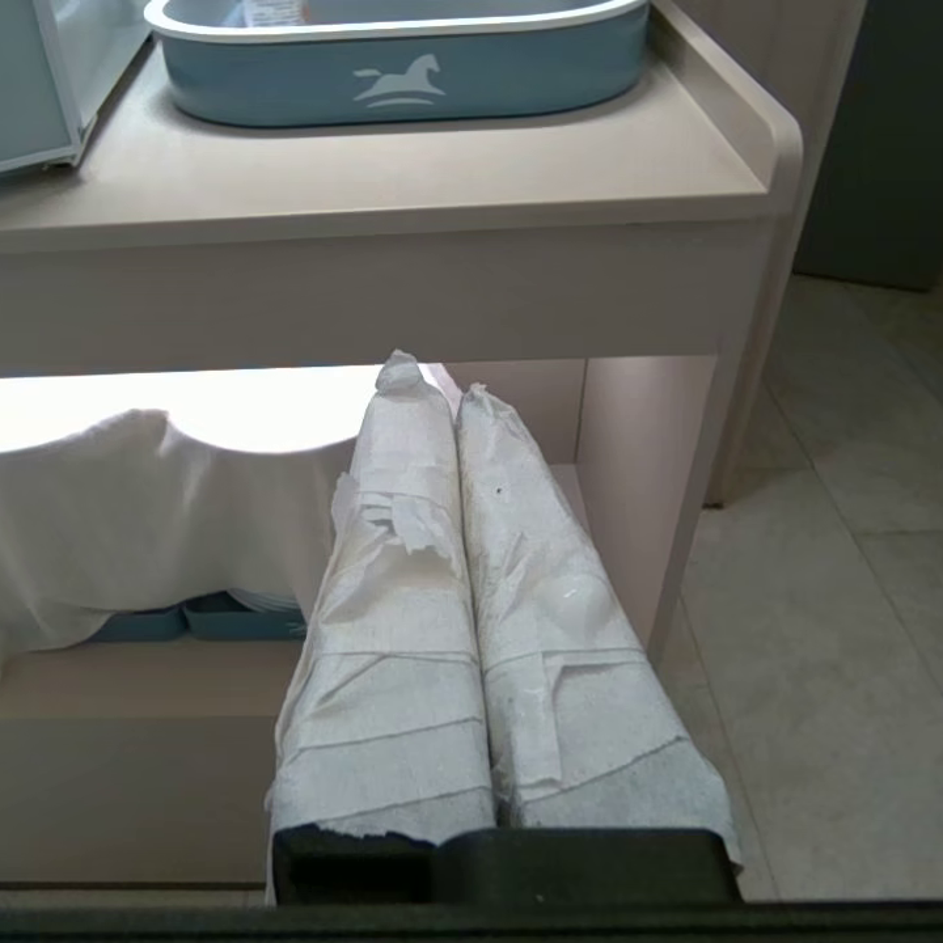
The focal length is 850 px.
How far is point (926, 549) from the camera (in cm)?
139.8
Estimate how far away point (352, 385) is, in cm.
73.4
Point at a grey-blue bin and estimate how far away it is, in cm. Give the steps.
Pixel: (459, 56)
Edges: (166, 63), (641, 63)
Span in the image = 641 - 166 = 475 px
Actual span ≈ 31.0 cm
Depth = focal length · actual span / span in the image = 850 · 31.0 / 475 = 55.5 cm
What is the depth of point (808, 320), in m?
1.837
